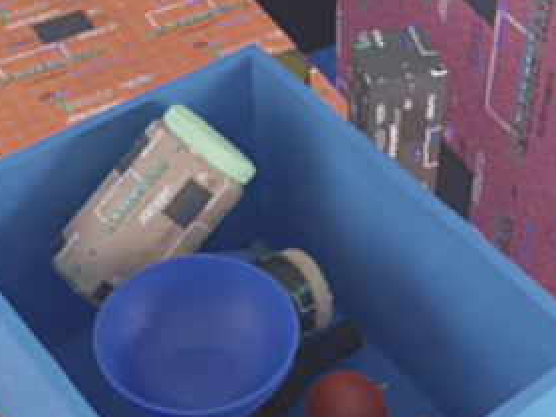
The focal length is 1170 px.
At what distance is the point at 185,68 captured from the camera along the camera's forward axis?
4.260ft

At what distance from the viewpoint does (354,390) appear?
0.869 metres

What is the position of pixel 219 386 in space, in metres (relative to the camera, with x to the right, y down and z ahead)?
(-0.041, 0.127, 0.840)

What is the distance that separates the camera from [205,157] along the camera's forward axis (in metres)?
0.872

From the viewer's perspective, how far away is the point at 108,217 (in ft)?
2.886

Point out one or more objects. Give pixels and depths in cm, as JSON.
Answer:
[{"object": "jar", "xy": [151, 205], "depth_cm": 87.2}, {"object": "bowl", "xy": [195, 340], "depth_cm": 86.8}]

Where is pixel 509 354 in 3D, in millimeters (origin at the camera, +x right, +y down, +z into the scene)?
(168, 106, 839)

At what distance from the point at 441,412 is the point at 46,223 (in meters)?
0.357

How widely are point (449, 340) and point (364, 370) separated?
124mm

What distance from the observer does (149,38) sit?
133.6cm

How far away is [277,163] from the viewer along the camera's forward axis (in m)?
1.021

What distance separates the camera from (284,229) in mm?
1071

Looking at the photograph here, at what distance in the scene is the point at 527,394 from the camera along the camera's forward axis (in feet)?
2.377
